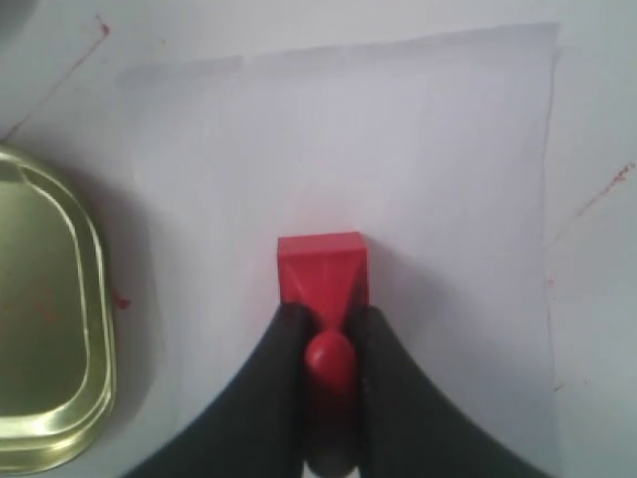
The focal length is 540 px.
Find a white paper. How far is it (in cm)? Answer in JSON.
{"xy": [410, 142], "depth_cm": 11.8}
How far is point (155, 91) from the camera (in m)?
0.112
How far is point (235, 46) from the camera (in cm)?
11.1
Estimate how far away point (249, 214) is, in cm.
11.9
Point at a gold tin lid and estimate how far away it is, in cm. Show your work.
Pixel: (46, 369)
Opposite edges: (46, 167), (46, 468)
Span in pixels = 468 − 167 = 301 px
Actual span ≈ 7.0 cm
Distance from the camera = focal length × actual span / span in pixels = 540 × 7.0 / 301 = 12.6 cm
